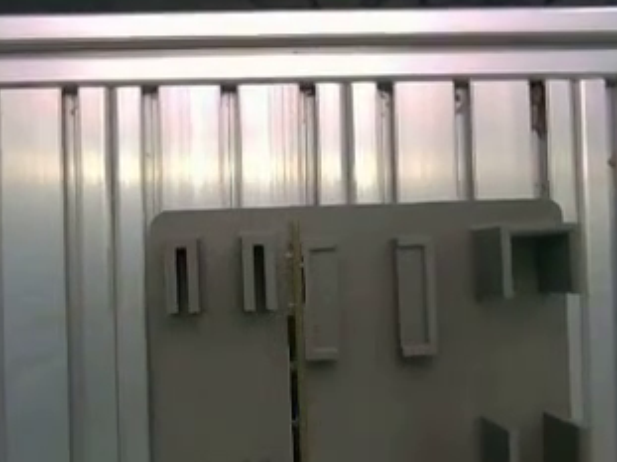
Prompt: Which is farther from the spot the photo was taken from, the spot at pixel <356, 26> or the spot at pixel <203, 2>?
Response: spot at pixel <203, 2>

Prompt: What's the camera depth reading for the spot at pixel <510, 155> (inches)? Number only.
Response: 16.2

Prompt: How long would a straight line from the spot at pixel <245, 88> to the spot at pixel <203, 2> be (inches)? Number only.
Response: 35.0

